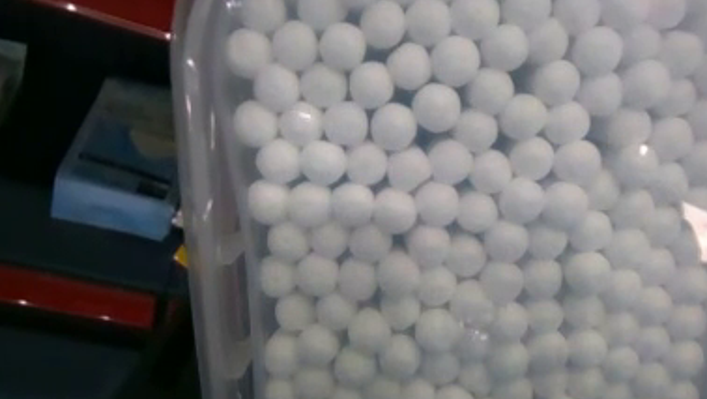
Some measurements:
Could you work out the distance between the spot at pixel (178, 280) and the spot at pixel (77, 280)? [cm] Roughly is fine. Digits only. 10
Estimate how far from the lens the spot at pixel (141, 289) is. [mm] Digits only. 654
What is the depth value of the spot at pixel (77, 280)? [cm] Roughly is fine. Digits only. 64
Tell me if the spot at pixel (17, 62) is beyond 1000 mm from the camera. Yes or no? No.
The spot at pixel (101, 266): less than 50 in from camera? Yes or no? Yes.
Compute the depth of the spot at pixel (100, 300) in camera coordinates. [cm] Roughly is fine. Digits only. 65
